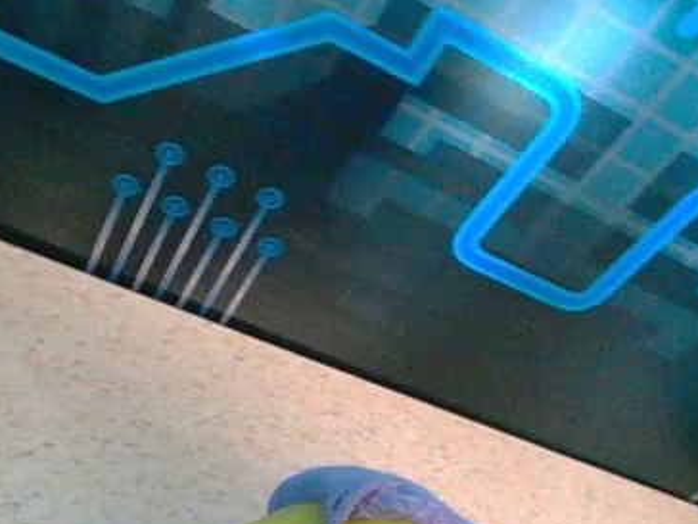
the surface at column 465, row 262 camera depth (cm) = 55
the surface at column 545, row 16 distance from viewpoint (cm) = 43
distance camera to the surface at column 482, row 250 (cm) = 54
measured depth of the surface at column 20, row 262 (cm) = 53
the surface at column 292, row 144 depth (from camera) (cm) = 49
the surface at column 6, row 286 z distance from camera (cm) = 51
